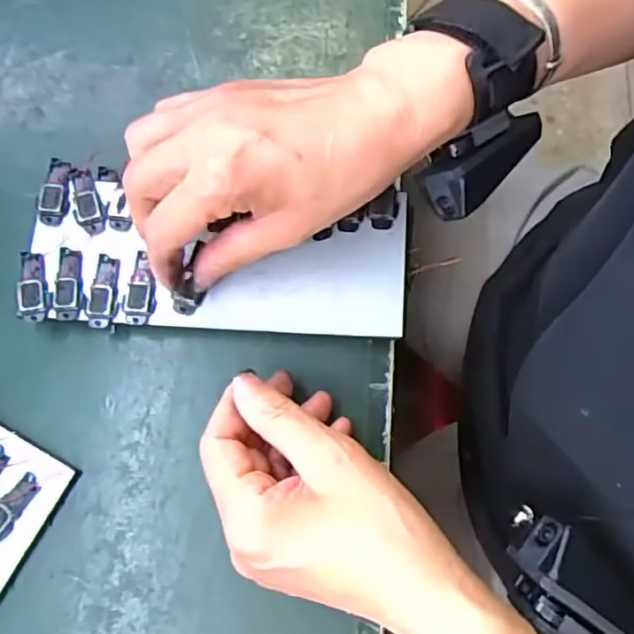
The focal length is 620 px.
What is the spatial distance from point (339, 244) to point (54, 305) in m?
0.153

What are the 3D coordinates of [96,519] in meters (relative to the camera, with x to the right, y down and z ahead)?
(-0.112, 0.103, 0.314)

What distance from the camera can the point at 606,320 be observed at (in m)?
0.246

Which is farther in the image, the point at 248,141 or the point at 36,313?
the point at 36,313

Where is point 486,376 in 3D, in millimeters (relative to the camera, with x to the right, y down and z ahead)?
(115, 41, 421)

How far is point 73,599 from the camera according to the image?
30.4 cm

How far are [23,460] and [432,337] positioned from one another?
14.02 inches

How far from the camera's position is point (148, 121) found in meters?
0.284

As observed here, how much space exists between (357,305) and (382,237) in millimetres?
39

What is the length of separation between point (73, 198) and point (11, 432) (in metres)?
0.129

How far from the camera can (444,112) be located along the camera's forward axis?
26.7 cm

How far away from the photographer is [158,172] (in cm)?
27.8

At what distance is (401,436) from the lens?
0.702 metres

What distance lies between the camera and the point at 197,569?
306 millimetres

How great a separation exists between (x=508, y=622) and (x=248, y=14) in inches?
14.23

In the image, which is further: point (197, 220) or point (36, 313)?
point (36, 313)

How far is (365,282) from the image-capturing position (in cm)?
32.7

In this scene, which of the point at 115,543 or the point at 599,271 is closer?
the point at 599,271

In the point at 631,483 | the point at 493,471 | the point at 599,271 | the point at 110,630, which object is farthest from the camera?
the point at 493,471

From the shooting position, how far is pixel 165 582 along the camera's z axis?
1.002 ft

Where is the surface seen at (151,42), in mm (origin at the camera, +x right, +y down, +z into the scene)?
(-104, -173, 388)

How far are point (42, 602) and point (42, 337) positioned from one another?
134mm

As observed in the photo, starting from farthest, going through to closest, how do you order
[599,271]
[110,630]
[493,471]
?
[493,471]
[110,630]
[599,271]
